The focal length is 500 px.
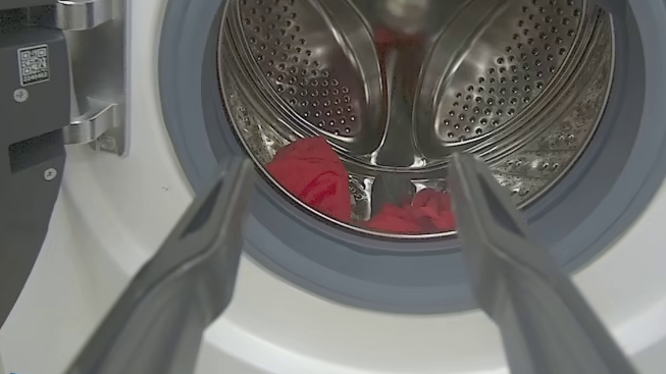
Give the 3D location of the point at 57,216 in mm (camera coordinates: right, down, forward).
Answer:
(-205, 22, 389)

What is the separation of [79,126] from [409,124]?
0.514 meters

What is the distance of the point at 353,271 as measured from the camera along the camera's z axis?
16.50 inches

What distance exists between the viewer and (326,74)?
733mm

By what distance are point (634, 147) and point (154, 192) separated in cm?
34.0

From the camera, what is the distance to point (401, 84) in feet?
2.361

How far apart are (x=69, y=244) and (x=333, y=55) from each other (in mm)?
437

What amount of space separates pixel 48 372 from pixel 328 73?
1.591ft

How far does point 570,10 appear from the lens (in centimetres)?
63.5

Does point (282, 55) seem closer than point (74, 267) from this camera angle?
No

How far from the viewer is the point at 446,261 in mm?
436

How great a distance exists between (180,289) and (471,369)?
16.13 inches

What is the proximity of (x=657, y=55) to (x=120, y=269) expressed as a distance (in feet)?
1.327

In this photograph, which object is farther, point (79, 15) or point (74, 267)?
point (74, 267)

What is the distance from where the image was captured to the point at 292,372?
45.1cm

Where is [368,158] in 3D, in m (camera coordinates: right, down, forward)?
(0.055, -0.044, 0.792)

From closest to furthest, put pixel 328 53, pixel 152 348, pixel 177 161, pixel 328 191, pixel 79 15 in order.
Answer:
1. pixel 152 348
2. pixel 79 15
3. pixel 177 161
4. pixel 328 191
5. pixel 328 53

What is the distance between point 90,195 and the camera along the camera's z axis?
389mm

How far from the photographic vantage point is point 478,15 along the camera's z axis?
0.654 metres

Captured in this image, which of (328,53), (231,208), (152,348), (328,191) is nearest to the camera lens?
(152,348)

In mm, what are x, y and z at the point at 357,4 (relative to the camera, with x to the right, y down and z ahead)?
(32, -245, 660)

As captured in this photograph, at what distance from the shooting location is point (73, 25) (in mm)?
288

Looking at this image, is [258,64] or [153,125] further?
[258,64]
